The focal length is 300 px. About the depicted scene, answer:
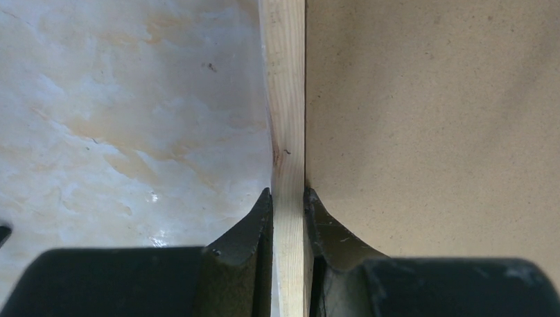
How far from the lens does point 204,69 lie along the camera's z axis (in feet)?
0.416

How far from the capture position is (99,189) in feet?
0.530

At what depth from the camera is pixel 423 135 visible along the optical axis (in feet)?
0.464

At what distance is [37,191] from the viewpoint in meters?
0.163

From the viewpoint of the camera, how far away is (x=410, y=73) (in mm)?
126

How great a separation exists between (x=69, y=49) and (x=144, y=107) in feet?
0.114

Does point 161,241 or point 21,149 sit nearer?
point 21,149

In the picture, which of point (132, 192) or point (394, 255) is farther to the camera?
point (132, 192)

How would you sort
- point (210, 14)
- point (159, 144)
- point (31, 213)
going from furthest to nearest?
point (31, 213)
point (159, 144)
point (210, 14)

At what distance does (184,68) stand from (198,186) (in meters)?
0.063

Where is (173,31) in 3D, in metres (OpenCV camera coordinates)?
(-0.042, -0.050, 0.119)

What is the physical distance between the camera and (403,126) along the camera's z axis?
13.9cm

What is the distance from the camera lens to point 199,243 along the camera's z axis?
0.183 metres

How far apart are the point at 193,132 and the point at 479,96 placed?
0.435 feet

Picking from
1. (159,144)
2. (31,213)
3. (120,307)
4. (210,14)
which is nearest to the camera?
(120,307)

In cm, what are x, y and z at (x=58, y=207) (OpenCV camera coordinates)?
(-12.3, 2.7, 16.9)

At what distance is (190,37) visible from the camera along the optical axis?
12.0 centimetres

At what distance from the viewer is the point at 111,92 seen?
13.3cm

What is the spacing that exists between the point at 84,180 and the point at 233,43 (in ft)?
0.355

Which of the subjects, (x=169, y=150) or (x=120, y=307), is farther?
(x=169, y=150)

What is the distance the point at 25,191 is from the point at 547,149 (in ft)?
0.895

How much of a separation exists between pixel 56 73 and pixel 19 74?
1.5 centimetres

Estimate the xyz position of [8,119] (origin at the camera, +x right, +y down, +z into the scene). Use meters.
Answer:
(-0.124, -0.018, 0.140)
